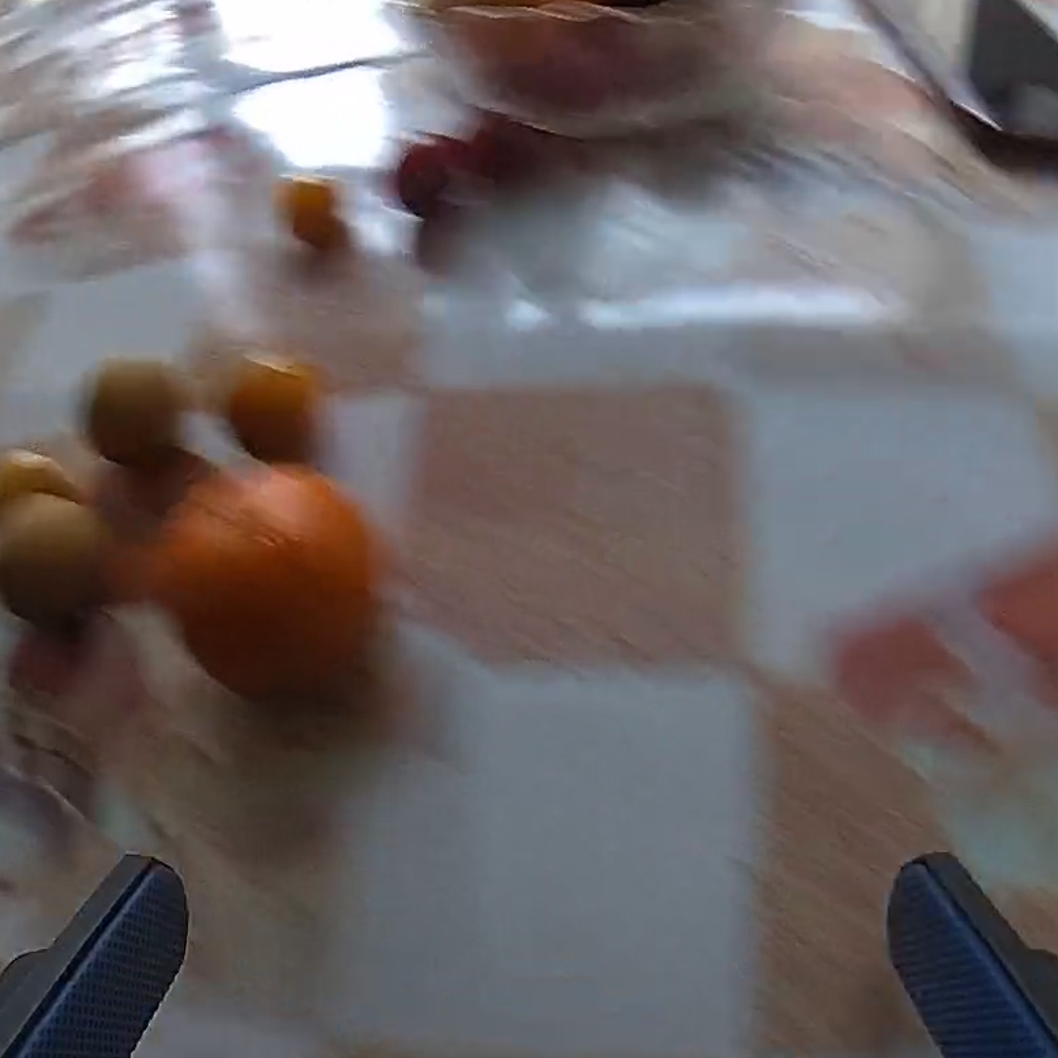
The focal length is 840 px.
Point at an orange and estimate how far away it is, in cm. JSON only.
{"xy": [263, 571], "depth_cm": 12.4}
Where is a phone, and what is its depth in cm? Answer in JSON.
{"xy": [1020, 92], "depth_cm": 19.3}
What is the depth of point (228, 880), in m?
0.133
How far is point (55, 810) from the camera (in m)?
0.143
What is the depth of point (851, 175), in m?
0.190
